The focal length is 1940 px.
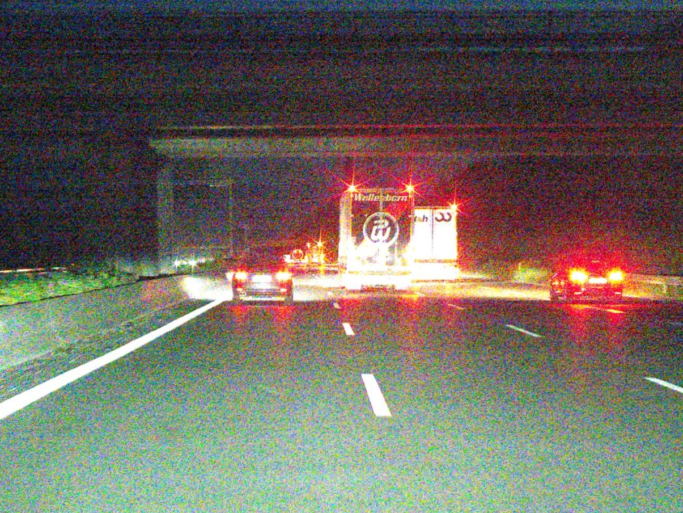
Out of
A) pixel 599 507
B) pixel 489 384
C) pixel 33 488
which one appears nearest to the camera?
pixel 599 507

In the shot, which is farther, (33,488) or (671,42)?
(671,42)

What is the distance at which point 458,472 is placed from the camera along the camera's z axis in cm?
1363

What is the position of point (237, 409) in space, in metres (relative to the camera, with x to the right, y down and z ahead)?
(-1.04, 1.51, 19.32)

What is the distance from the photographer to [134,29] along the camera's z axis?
48.1m

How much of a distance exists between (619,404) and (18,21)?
31.0 m

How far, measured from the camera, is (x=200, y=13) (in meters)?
48.0

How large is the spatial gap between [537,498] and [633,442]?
3.76 meters

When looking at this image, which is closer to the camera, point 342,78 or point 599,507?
point 599,507

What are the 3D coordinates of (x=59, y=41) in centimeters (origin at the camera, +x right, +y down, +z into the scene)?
(-699, -530, 4811)

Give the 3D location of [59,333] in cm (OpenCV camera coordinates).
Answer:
(-435, 119, 2987)

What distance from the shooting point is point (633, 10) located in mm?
48191

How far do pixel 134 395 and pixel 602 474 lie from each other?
8389 millimetres

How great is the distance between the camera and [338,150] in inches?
2606

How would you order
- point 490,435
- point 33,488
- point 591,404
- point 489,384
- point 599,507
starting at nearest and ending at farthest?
point 599,507, point 33,488, point 490,435, point 591,404, point 489,384

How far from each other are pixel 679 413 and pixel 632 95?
3260 centimetres

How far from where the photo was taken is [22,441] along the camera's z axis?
16.0m

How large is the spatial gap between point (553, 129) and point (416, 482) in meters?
45.6

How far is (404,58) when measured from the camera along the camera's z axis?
47.8 m

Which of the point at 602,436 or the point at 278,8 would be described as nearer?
the point at 602,436

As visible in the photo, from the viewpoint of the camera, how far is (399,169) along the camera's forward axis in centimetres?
7274

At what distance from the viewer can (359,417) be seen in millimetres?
18299

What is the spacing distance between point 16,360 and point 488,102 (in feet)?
89.9
